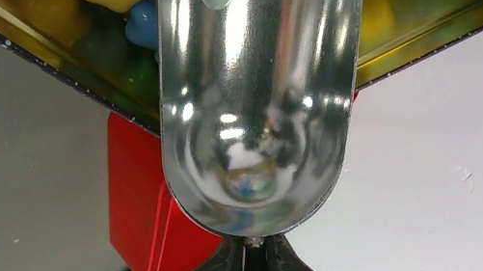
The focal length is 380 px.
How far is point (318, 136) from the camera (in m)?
0.121
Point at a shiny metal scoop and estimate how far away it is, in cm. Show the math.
Position in the image: (256, 94)
Edges: (160, 93), (353, 93)
Size in pixels = 353 − 160 = 193 px
Actual size ≈ 6.0 cm
Distance = focal length × actual size / size in pixels = 380 × 6.0 / 193 = 11.8 cm
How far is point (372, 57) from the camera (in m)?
0.149
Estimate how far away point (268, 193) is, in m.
0.122
